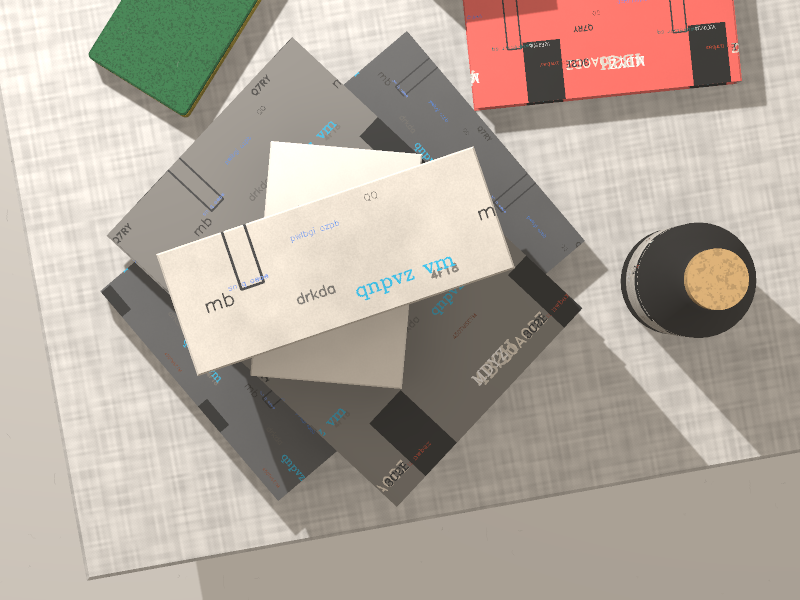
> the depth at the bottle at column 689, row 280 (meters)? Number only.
1.42
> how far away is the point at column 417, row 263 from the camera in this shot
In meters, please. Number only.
1.34
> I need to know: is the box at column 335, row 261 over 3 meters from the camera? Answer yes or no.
no
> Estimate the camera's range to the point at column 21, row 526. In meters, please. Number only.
2.26
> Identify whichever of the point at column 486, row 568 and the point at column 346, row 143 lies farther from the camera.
point at column 486, row 568
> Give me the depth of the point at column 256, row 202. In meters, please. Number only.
1.61
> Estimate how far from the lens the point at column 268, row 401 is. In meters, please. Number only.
1.63
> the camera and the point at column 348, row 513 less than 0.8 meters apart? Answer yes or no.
no
